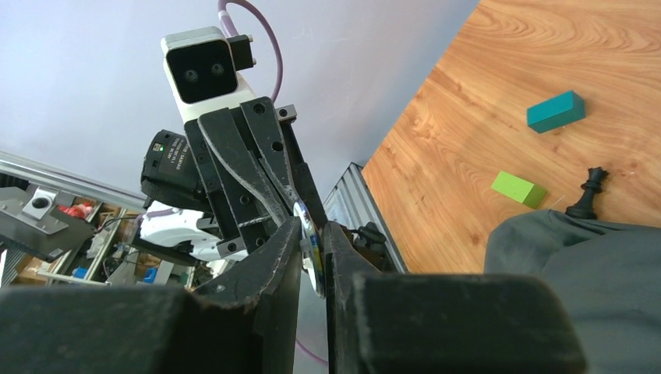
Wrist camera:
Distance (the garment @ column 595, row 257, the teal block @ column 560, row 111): 171mm
